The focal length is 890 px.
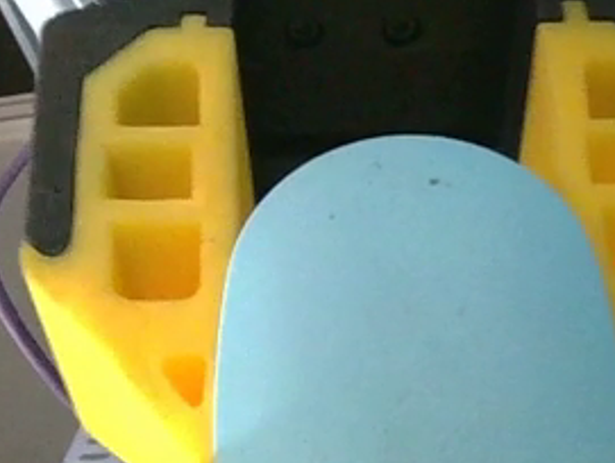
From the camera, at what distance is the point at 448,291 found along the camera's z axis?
0.09 meters

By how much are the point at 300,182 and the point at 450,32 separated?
2.31 inches

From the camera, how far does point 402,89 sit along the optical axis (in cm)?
15.3

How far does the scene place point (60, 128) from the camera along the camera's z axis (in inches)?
4.69

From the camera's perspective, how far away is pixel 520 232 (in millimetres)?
92

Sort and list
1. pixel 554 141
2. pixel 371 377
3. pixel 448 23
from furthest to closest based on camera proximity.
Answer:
pixel 448 23, pixel 554 141, pixel 371 377

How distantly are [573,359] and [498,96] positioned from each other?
0.08 metres

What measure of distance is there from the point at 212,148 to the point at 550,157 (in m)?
0.04

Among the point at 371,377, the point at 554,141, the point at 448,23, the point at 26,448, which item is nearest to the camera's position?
the point at 371,377

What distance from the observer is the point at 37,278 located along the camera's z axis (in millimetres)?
109

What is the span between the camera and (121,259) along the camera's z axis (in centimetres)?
11.2

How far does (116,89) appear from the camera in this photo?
0.12m

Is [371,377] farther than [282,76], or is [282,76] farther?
[282,76]

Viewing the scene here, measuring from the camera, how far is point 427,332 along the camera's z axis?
8.5cm

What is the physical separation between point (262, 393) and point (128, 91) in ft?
0.18

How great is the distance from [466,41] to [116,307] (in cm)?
7.4

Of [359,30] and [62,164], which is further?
[359,30]

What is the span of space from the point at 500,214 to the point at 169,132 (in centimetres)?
4.6

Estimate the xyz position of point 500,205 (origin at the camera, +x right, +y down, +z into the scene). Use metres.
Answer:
(0.021, -0.003, 0.094)

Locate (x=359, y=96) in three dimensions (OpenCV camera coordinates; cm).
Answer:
(0.9, -2.3, 15.4)

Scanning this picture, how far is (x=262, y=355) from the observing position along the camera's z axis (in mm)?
86

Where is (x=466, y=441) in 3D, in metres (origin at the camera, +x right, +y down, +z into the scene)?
(0.014, 0.019, 0.079)

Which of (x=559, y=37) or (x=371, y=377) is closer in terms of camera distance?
(x=371, y=377)
